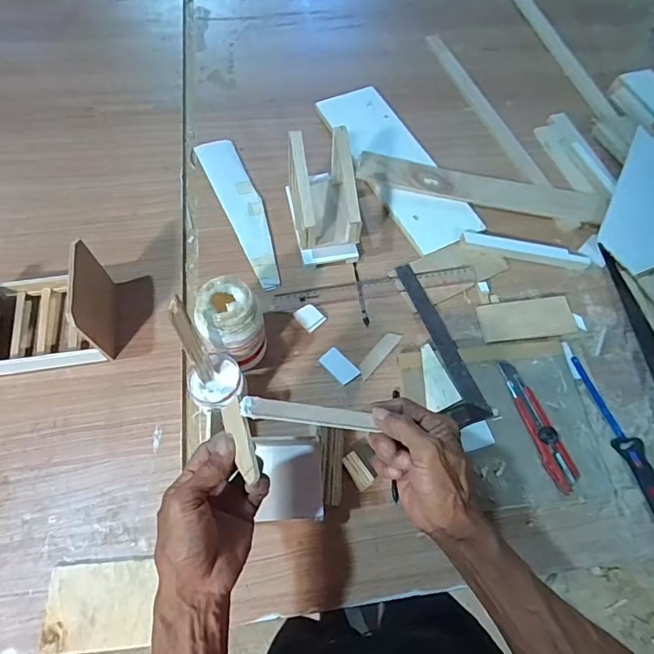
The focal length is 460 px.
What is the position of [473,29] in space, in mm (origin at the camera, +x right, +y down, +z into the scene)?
(313, -636, 977)

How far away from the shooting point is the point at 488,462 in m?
0.566

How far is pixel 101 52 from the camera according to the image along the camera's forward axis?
885 millimetres

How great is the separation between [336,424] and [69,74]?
0.877 meters

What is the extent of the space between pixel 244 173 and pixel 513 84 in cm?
56.7

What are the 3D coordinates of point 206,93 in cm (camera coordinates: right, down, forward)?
(-22.3, -43.0, 84.5)

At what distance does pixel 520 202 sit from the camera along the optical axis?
0.755 meters

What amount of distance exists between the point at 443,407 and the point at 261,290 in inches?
11.88

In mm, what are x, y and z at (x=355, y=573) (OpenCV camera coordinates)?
(32, 281, 520)

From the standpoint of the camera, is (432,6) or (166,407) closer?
(166,407)

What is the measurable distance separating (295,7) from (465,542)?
1050mm

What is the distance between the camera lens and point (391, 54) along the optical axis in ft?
2.999

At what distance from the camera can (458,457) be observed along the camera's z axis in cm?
37.7

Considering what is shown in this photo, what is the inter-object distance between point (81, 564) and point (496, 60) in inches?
43.24

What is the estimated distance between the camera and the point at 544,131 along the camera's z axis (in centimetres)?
83.6

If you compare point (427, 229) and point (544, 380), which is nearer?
point (544, 380)

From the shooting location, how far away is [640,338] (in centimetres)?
66.0

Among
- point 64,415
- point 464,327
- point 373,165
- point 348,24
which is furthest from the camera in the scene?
point 348,24

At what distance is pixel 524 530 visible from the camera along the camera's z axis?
553 mm

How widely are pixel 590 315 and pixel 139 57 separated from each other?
0.927 metres

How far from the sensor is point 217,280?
0.526m

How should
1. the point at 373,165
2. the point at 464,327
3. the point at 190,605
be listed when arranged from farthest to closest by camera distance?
the point at 373,165
the point at 464,327
the point at 190,605

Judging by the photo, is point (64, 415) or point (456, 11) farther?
point (456, 11)
